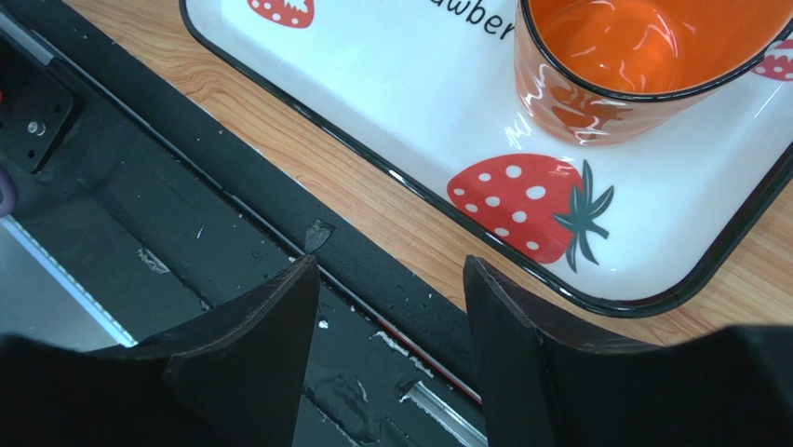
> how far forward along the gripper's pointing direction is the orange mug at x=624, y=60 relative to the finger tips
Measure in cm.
roughly 11.3 centimeters
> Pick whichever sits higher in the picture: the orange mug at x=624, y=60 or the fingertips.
the orange mug at x=624, y=60
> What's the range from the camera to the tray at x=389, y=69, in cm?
roughly 24.2 centimeters
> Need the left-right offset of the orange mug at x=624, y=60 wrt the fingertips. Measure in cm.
right: 12.1 centimeters
